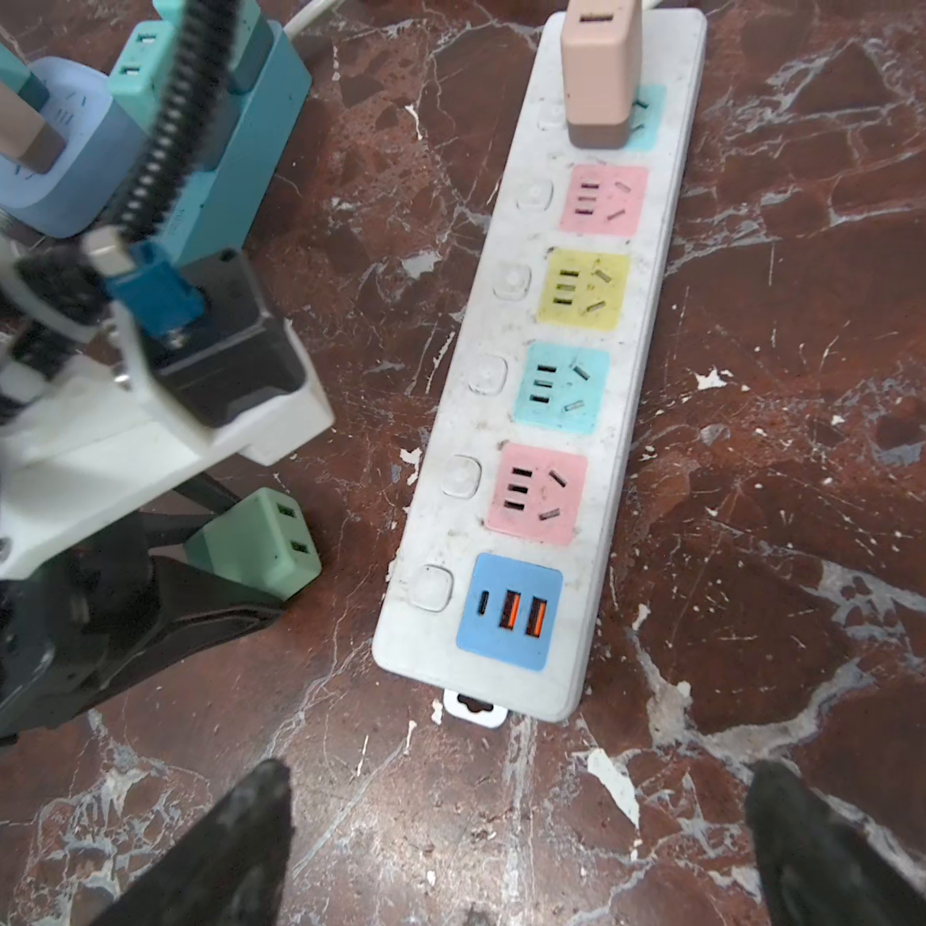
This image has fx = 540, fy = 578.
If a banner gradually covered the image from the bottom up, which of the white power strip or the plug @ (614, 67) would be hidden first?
the white power strip
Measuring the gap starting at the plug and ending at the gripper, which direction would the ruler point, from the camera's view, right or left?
left
